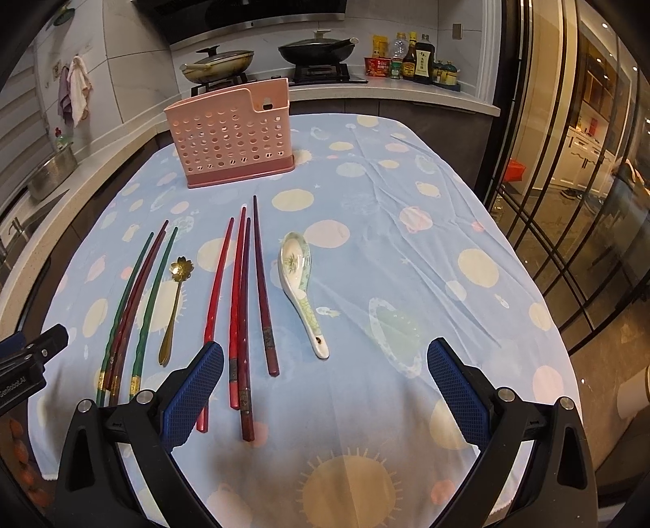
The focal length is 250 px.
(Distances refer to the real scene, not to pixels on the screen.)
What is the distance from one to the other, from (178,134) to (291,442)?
0.40 meters

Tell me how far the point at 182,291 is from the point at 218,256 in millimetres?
55

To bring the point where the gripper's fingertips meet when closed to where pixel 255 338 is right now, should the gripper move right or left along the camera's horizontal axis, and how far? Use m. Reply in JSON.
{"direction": "left", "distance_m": 0.059}

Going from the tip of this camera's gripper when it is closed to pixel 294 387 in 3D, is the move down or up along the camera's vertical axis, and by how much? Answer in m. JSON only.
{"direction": "down", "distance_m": 0.046}

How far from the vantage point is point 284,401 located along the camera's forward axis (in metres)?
0.16

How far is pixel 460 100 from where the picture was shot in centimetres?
66.7

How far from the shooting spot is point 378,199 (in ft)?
1.01

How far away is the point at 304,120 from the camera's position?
0.49m

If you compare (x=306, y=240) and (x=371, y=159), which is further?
(x=371, y=159)

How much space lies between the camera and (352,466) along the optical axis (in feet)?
0.42

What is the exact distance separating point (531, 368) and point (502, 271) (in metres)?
0.12

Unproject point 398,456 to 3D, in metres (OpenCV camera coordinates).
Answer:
(0.048, 0.122, 0.130)

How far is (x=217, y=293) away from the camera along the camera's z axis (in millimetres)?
219

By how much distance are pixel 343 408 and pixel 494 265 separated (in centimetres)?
22.0

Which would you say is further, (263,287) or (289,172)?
(289,172)

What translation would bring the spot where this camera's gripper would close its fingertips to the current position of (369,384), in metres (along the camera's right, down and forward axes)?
(0.030, 0.043, 0.037)

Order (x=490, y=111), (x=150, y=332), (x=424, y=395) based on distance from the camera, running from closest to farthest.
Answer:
(x=424, y=395), (x=150, y=332), (x=490, y=111)

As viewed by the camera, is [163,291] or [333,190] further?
[333,190]

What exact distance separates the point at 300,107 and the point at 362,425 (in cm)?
85.1

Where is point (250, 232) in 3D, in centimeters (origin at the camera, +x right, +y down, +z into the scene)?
(-8.8, -4.6, 27.7)

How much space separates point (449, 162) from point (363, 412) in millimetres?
1054

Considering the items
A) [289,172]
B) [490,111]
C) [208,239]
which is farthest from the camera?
[490,111]

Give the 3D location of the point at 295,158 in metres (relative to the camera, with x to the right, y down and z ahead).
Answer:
(-0.054, -0.196, 0.398)

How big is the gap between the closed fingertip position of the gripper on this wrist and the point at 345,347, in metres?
0.06

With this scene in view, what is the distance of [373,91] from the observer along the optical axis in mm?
659

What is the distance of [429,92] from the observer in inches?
26.40

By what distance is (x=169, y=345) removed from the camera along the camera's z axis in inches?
7.22
